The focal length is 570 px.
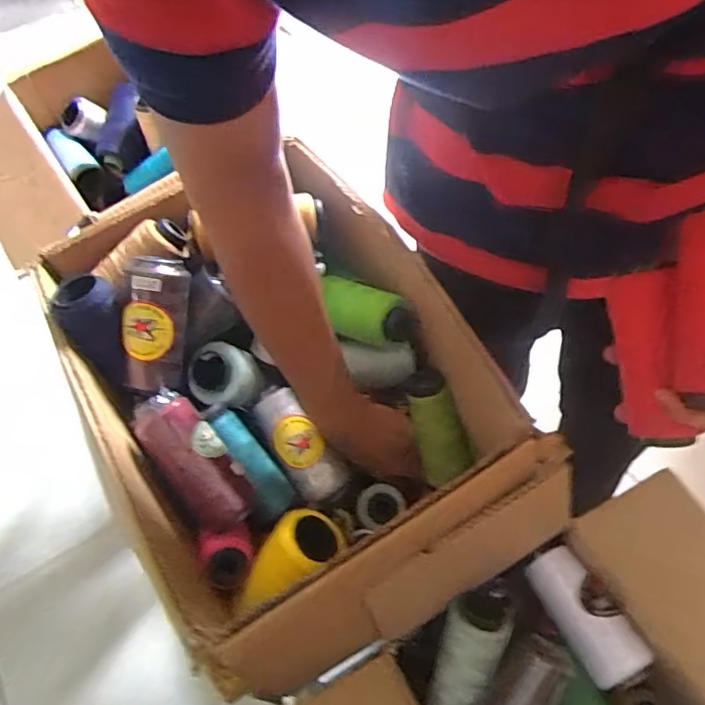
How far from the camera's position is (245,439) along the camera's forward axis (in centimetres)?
49.3

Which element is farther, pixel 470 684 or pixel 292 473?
pixel 292 473

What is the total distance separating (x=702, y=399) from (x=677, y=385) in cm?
1.5

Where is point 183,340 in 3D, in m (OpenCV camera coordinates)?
(-0.147, -0.010, 0.499)

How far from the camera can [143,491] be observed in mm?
414

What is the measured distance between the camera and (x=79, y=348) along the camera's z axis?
0.458m

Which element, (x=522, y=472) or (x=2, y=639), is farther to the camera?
(x=2, y=639)

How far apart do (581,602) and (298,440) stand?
0.873ft

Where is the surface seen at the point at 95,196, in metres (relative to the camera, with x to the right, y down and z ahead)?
(-0.342, -0.207, 0.759)

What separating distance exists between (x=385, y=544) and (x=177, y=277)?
270mm

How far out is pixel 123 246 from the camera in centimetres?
51.2

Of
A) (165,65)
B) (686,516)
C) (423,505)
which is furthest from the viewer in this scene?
(686,516)

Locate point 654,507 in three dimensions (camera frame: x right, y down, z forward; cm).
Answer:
(23.2, 11.9, 44.0)

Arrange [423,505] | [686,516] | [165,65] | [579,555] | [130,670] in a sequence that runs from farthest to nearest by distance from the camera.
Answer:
[130,670] → [579,555] → [686,516] → [423,505] → [165,65]

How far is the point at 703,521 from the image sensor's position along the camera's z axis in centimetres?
42.4

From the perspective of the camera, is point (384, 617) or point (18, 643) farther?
point (18, 643)

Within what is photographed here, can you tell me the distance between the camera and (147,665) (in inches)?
39.69

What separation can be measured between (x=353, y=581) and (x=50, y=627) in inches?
35.70

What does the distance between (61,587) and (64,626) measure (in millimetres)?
107

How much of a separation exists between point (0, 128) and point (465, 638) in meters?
0.750

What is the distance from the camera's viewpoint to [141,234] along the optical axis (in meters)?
0.507

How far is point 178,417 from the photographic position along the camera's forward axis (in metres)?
0.443

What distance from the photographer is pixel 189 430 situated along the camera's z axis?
0.443 meters
